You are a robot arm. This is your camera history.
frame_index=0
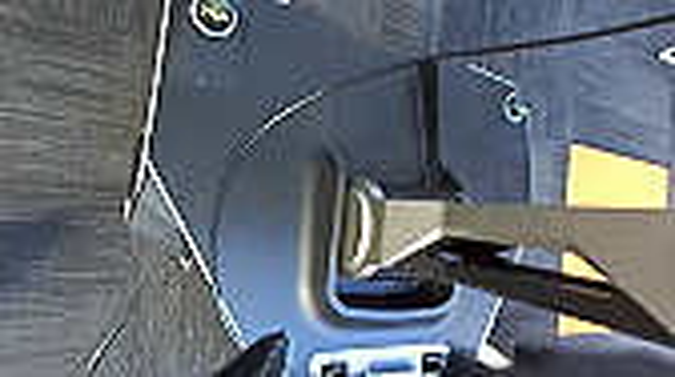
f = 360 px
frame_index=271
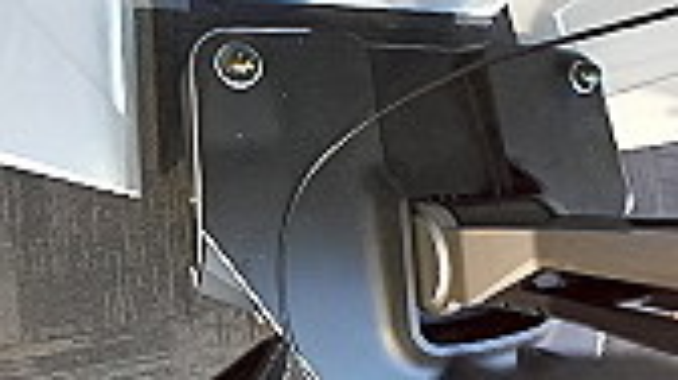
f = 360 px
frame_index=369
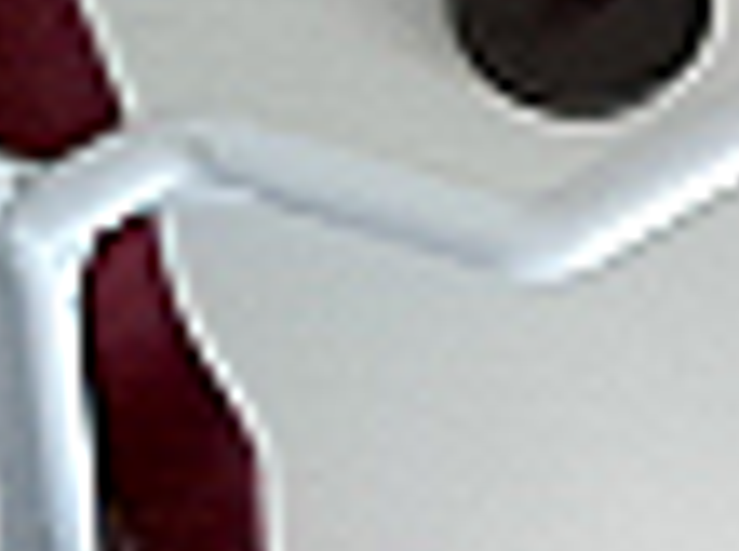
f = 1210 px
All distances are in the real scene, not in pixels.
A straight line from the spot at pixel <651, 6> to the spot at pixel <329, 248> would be 7.5 cm long.
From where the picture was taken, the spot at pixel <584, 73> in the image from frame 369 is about 22.8 cm away.
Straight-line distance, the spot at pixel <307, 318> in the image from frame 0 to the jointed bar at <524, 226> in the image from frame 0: 27.9 cm.
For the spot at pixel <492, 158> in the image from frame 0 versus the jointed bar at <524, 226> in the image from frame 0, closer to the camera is the jointed bar at <524, 226> in the image from frame 0.
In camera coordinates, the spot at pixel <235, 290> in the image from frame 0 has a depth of 41.3 cm.
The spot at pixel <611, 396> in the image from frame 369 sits 22.5 cm from the camera.
